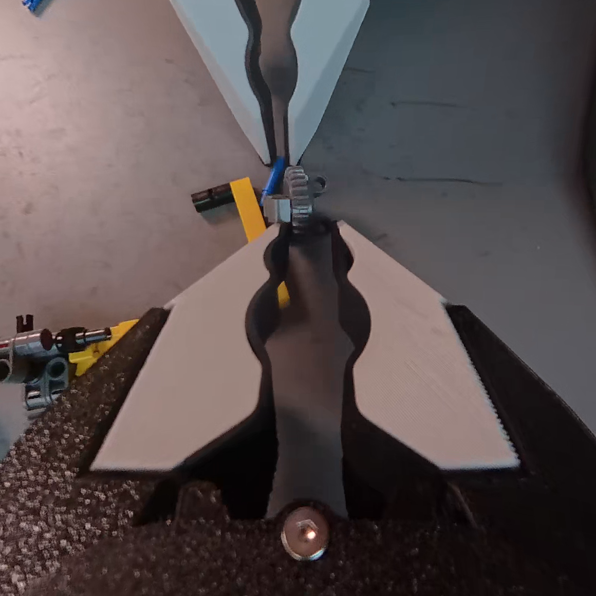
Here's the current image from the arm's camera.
How much distance separates the camera from the surface at x=298, y=426, in m?
Answer:
0.150
How far is the surface at x=140, y=62 from where the picture was taken, in m?
Answer:
0.184
What depth does the camera see the surface at x=112, y=364 at, in m?
Answer:
0.084
Which has the lower depth value, the surface at x=388, y=480 or the surface at x=107, y=321?
Answer:
surface at x=388, y=480
distance the surface at x=140, y=62 and the surface at x=107, y=321
Report lengths in m.
Answer:
0.117
How distant is the surface at x=388, y=480 from the surface at x=112, y=364, in m?
Answer:
0.057
